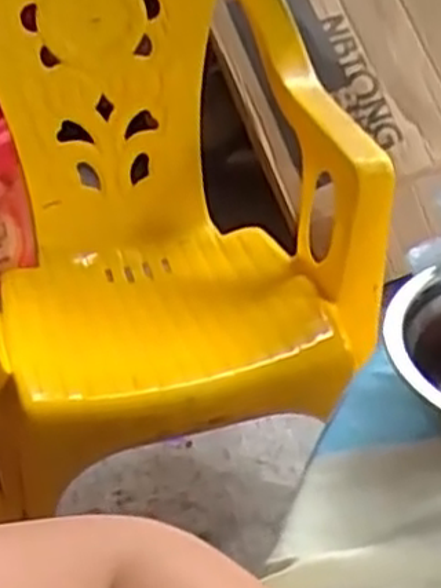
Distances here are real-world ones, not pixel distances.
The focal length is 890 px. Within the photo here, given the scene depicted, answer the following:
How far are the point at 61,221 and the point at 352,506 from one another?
1.093 metres

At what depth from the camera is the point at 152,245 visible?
4.645 ft

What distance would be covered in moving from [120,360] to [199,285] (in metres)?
0.160

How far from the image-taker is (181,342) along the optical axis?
4.271ft

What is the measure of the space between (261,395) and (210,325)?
0.226m

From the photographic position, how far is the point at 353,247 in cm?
118.0

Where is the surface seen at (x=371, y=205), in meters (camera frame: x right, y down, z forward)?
(0.193, -0.110, 1.154)

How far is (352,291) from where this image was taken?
118.4cm

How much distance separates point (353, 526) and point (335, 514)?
0.46 inches

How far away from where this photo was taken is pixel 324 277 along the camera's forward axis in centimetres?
120.9

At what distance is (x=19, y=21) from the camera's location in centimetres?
139.2

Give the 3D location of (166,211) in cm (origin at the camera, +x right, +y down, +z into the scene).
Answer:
(-8.4, -12.5, 142.7)

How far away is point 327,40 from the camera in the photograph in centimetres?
210.8

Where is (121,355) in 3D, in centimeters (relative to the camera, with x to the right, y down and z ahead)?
(-14.2, 9.2, 130.5)

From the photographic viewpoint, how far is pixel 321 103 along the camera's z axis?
4.044ft

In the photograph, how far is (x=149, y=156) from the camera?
4.664ft
